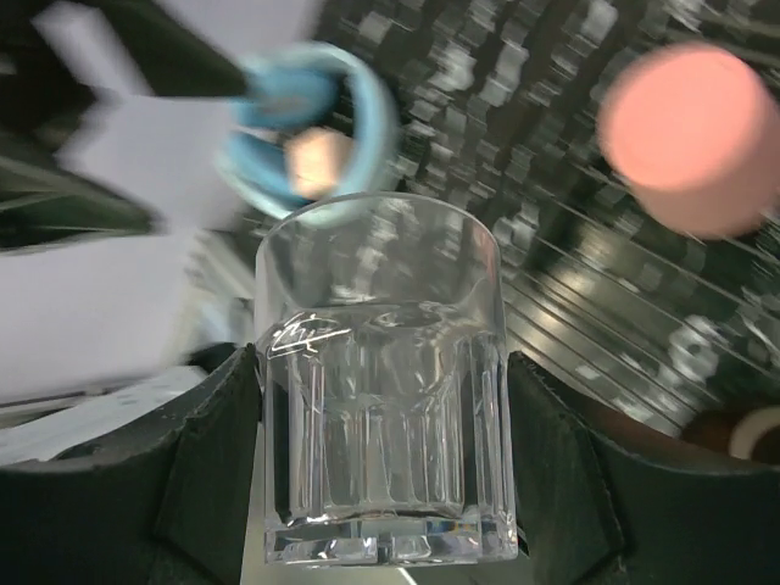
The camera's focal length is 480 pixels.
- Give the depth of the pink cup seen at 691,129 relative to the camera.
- 19.8 cm
